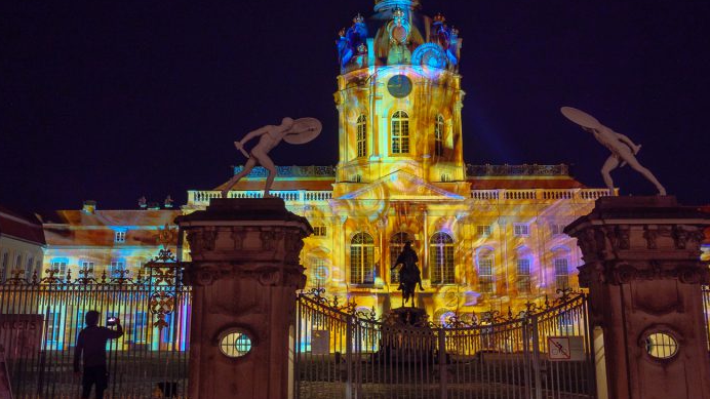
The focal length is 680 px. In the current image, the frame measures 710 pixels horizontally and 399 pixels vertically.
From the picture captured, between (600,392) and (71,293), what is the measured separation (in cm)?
883

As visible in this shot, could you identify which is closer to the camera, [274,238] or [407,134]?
[274,238]

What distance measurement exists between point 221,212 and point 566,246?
117 feet

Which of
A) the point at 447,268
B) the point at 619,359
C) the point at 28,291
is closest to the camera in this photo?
the point at 619,359

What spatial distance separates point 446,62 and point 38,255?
3071cm

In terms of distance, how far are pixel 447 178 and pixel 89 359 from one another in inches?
1500

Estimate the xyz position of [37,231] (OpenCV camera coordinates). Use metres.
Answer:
(-20.92, 2.07, 46.71)

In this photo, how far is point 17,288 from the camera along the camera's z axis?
11892mm

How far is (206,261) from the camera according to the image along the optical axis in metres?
10.4

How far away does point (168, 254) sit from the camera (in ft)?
36.9

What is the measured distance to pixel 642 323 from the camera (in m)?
9.85

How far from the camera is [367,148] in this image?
4790cm

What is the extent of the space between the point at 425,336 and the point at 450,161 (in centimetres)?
3676

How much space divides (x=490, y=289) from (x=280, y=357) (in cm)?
3355

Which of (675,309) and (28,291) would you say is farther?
(28,291)

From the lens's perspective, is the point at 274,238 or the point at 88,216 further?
the point at 88,216

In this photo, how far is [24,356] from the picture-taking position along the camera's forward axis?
39.2ft

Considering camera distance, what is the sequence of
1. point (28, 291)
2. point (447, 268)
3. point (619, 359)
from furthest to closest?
point (447, 268) > point (28, 291) > point (619, 359)

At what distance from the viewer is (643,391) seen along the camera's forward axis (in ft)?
31.9

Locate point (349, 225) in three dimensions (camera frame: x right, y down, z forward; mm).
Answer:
(-325, 1617, 43600)

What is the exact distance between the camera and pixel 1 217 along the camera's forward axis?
1669 inches

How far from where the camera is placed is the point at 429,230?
142 feet

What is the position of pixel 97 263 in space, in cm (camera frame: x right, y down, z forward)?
(-1694, 418, 4654)
